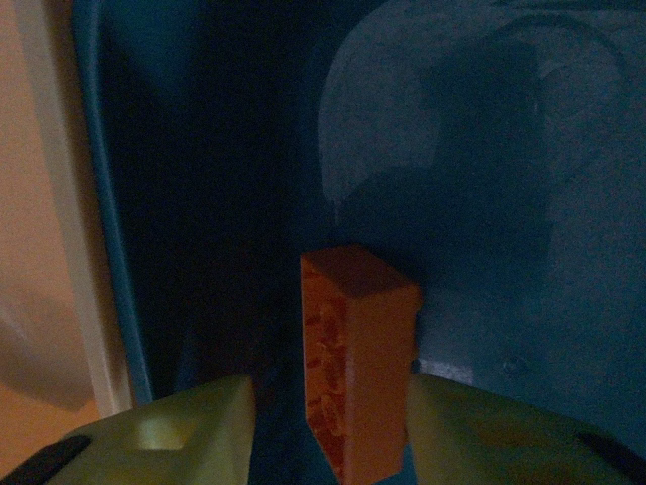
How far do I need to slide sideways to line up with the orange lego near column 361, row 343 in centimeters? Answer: Looks like 0.8 centimeters right.
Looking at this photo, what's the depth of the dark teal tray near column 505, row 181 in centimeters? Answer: It's roughly 10.2 centimeters from the lens.
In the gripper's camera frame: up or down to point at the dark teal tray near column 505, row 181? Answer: That's a move up.
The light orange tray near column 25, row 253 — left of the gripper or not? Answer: yes
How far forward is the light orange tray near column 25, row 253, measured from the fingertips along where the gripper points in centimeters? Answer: Roughly 8.8 centimeters.
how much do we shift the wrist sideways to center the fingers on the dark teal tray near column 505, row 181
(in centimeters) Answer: My estimate is 4.6 centimeters right.
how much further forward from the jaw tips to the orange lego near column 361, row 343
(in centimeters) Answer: Around 0.8 centimeters forward.
